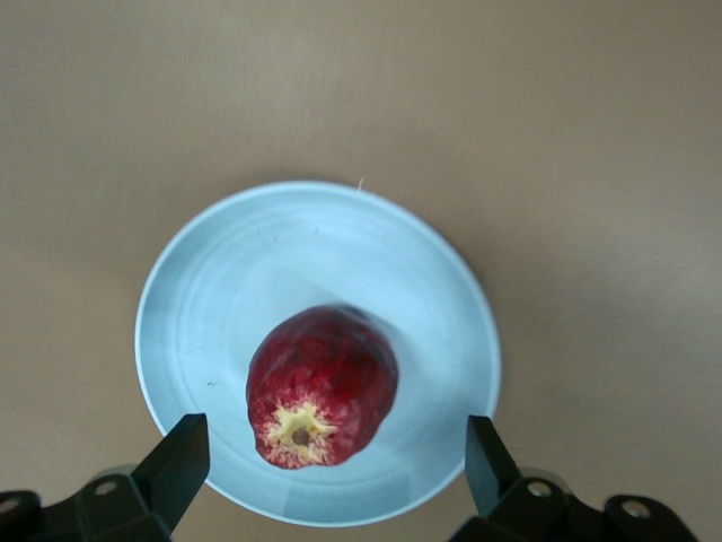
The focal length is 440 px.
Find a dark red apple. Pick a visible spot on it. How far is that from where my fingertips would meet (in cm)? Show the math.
Where the fingertips would meet: pixel (337, 441), depth ≈ 16.4 cm
Dark red apple: pixel (324, 386), depth ≈ 17.4 cm
Ahead = object depth - fingertip depth = 17.4 - 16.4 = 1.0 cm
Right of the fingertips ≈ -0.6 cm
Down from the fingertips ≈ -1.8 cm
Straight-line distance = sqrt(ahead^2 + right^2 + down^2) = sqrt(1.0^2 + (-0.6)^2 + (-1.8)^2) = 2.1 cm
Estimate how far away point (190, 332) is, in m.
0.26
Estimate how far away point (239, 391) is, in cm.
26.6
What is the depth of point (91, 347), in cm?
27.5
